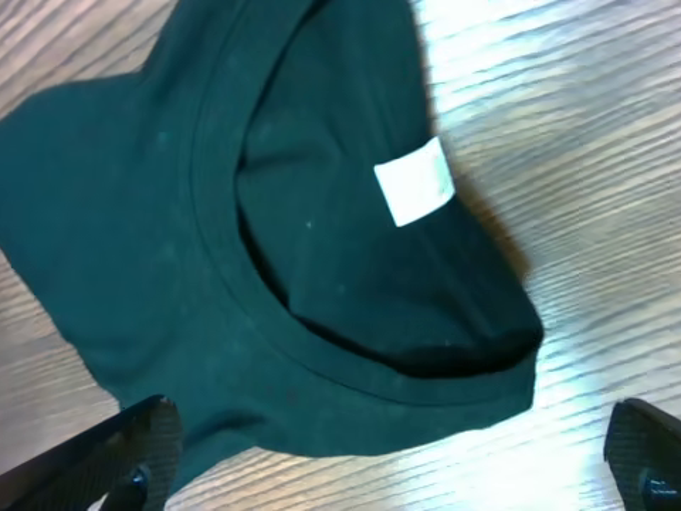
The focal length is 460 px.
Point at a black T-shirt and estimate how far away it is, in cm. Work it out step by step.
Position in the image: (156, 256)
Endpoints: (157, 43), (327, 456)
Size in the image = √((327 − 157)² + (456 − 43)²) = 447 px
True size ≈ 23.7 cm
Depth = focal length × true size / size in the image = 460 × 23.7 / 447 = 24.4 cm
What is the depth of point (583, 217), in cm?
21.6
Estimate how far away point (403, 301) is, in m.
0.23
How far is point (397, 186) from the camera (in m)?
0.21
